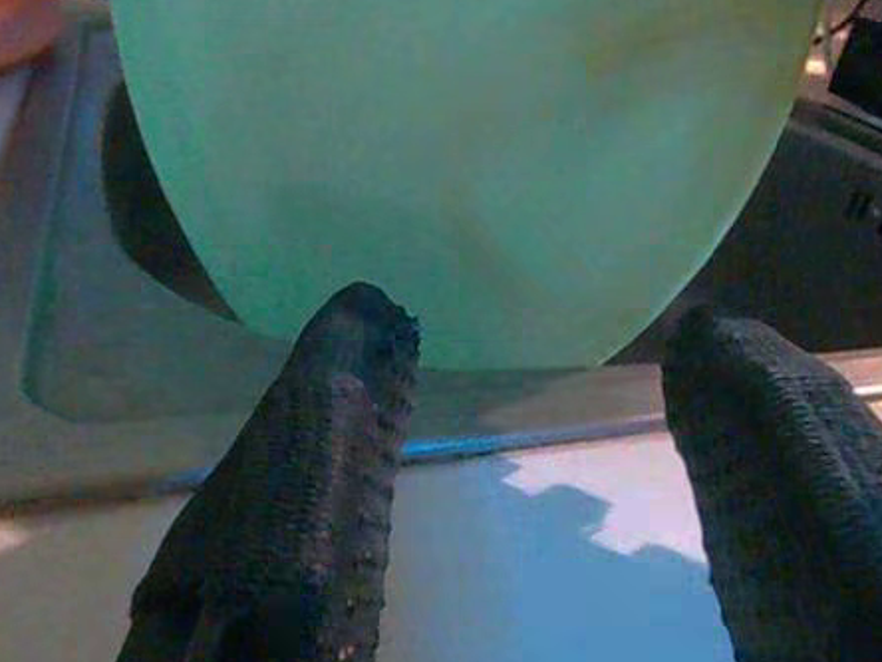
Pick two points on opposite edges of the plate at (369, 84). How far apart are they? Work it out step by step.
Real size ≈ 15.1 cm
Opposite edges: (130, 84), (795, 84)
Size in pixels = 795 − 130 = 665 px
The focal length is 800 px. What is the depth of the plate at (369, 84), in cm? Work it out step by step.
Depth = focal length × real size / size in pixels = 800 × 15.1 / 665 = 18.2 cm
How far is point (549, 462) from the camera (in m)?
0.181
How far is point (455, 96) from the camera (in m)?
0.177
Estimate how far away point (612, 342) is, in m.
0.193
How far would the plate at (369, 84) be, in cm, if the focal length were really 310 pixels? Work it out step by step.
Depth = focal length × real size / size in pixels = 310 × 15.1 / 665 = 7.0 cm
